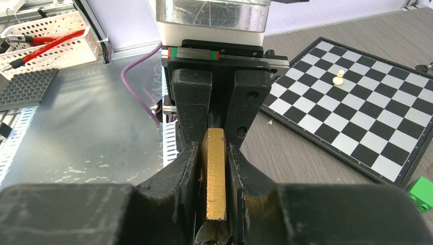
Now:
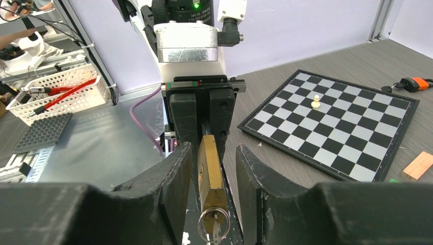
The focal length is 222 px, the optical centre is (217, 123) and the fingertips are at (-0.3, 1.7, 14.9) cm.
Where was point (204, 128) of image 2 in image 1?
[212, 118]
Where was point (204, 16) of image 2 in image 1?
out of view
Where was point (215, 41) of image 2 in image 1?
out of view
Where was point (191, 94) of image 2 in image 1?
[206, 73]
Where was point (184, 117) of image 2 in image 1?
[190, 104]
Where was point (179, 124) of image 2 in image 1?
[183, 111]
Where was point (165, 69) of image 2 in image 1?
[169, 27]
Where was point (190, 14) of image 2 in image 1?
out of view
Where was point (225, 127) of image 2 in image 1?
[247, 123]
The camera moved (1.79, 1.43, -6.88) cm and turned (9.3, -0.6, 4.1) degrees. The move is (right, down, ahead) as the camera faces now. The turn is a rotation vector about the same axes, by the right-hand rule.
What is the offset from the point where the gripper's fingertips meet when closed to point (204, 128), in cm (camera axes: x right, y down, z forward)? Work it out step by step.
Same point in image 1: (212, 118)
Lens distortion: small
With the camera's turn undone = (212, 118) rotated by (-9.3, 0.6, -4.1) degrees = (215, 154)
Parallax in y = 154 − 128 = 26 px
Pixels from centre = 154 − 123 = 31 px
Depth = (focal length × move down − pixels from centre × move ahead) / parallax = (222 × 1.43 − 31 × (-6.88)) / 26 = (317.46 − (-213.28)) / 26 = 530.74 / 26 = 20.4 cm
Right of the camera = (x − centre x) × depth / focal length = (204 − 217) × 20.4 / 222 = -1.2 cm
Down from the camera = (y − centre y) × depth / focal length = (128 − 123) × 20.4 / 222 = 0.5 cm
Offset = (right, down, depth) − fingertips = (-1.2, 0.5, 20.4) − (-0.3, 1.7, 14.9) = (-0.9, -1.2, 5.5) cm
If I closed now, would that point be between the fingertips? no
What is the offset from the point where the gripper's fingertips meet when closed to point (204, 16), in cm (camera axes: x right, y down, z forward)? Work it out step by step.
Same point in image 1: out of view, so can't triangulate
Depth ≈ 21.5 cm
Right of the camera = (x − centre x) × depth / focal length = (204 − 217) × 21.5 / 222 = -1.3 cm
Down from the camera = (y − centre y) × depth / focal length = (16 − 123) × 21.5 / 222 = -10.4 cm
Offset = (right, down, depth) − fingertips = (-1.3, -10.4, 21.5) − (-0.3, 1.7, 14.9) = (-1.0, -12.1, 6.6) cm
If I closed now, would that point be between the fingertips? no
